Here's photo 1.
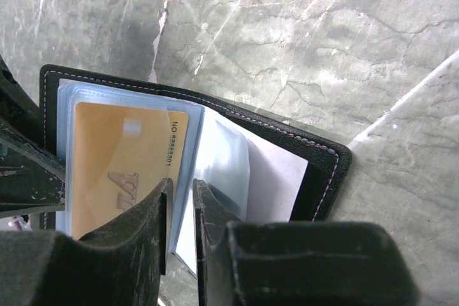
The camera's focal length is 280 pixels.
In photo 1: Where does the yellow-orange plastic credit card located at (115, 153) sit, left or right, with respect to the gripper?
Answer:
Left
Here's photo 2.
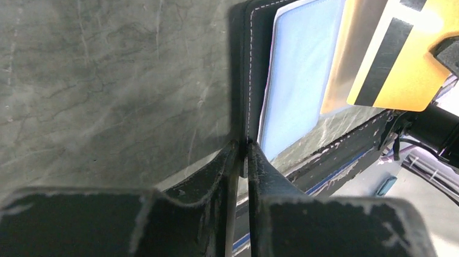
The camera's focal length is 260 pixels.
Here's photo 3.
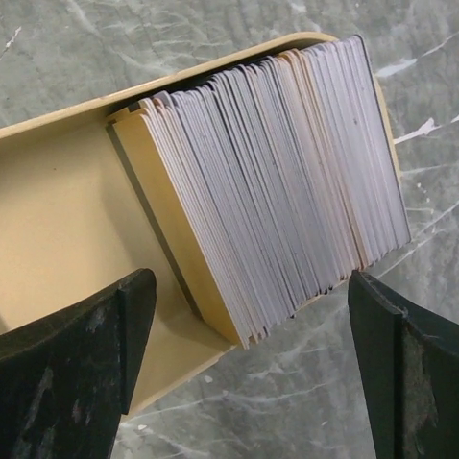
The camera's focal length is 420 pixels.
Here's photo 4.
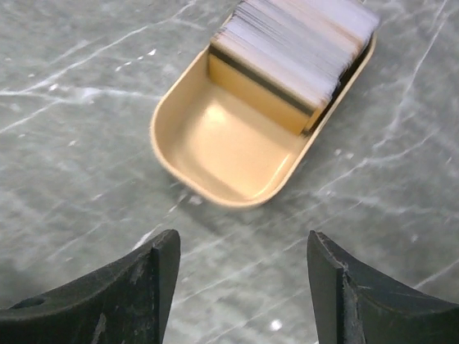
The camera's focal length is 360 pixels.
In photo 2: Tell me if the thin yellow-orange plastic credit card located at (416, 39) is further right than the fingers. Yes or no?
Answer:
Yes
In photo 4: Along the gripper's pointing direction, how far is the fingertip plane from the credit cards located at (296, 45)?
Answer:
~15.1 cm
